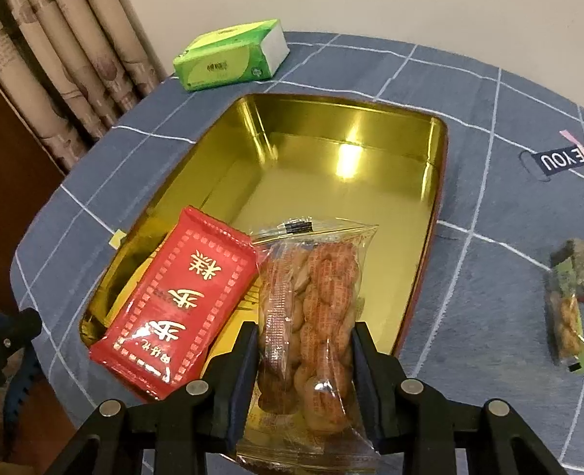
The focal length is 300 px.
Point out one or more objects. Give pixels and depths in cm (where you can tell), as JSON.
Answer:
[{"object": "clear twisted-cracker packet", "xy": [310, 313]}, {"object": "gold tin", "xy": [344, 152], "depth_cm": 24.5}]

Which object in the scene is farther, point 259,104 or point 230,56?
point 230,56

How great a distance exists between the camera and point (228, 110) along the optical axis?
0.777ft

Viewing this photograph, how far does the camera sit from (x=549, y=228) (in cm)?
17.0

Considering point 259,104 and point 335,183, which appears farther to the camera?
point 259,104

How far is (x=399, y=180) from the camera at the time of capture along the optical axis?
0.219 metres

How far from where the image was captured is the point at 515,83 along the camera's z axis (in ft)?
0.891

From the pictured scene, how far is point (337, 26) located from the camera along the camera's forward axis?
1.311ft

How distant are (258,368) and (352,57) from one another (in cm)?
39.4

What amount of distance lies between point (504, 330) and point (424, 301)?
2.30 inches

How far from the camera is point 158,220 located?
0.669 ft

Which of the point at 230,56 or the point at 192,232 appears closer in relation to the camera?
the point at 192,232

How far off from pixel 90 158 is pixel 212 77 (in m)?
0.218

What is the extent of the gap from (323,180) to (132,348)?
18.0cm

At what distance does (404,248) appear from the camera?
0.621 feet

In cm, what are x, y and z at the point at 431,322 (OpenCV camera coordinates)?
(8.4, 5.0, 16.1)

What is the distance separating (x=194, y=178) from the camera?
8.93 inches

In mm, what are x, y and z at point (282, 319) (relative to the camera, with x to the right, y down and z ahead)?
(-4, 30, 107)
